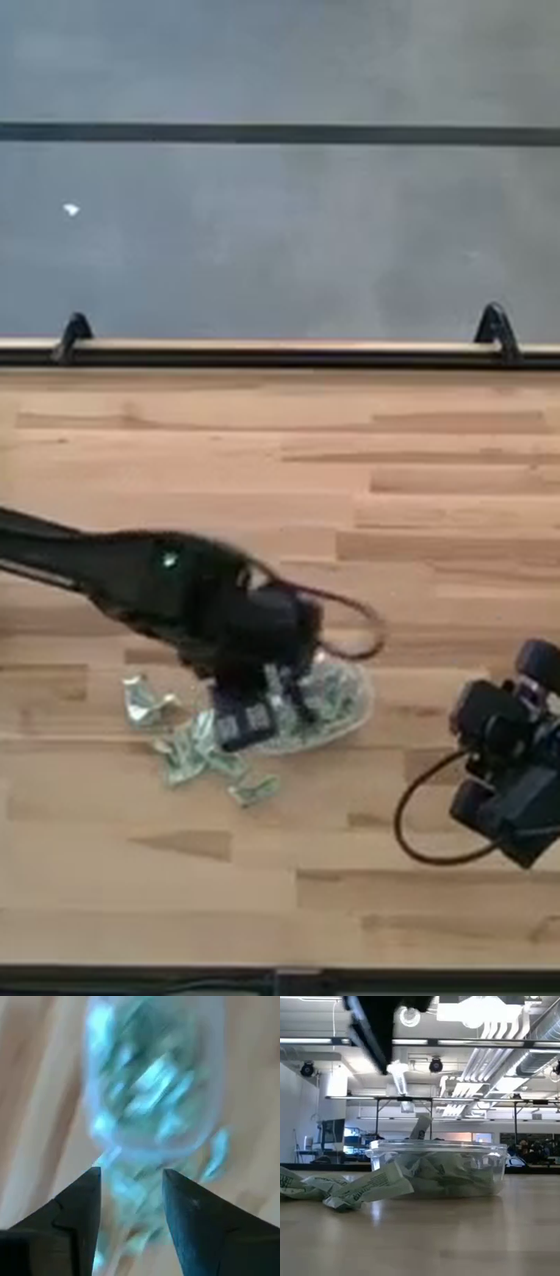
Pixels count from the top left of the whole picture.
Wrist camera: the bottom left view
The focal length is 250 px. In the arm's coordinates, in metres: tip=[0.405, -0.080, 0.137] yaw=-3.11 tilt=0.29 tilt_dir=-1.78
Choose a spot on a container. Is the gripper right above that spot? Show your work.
Container: pixel (153, 1081)
Spot straight below the gripper: (113, 1149)
Offset right in the image ≈ 0.037 m
Offset up in the image ≈ 0.064 m
Image right, in the arm's axes = (cos(yaw), sin(yaw)) = (cos(-3.11), sin(-3.11)) = (-1.000, -0.032)
Image up, in the arm's axes = (-sin(yaw), cos(yaw)) = (0.032, -1.000)
Move = offset right × image right + offset up × image up = 0.037 × (-1.000, -0.032) + 0.064 × (0.032, -1.000) = (-0.035, -0.065) m
New position = tip + move = (0.405, -0.080) + (-0.035, -0.065) = (0.370, -0.145) m
Distance to move = √((-0.035)² + (-0.065)²) = 0.074 m
Lined up (within 0.02 m)? 0.074 ≥ 0.02, so no
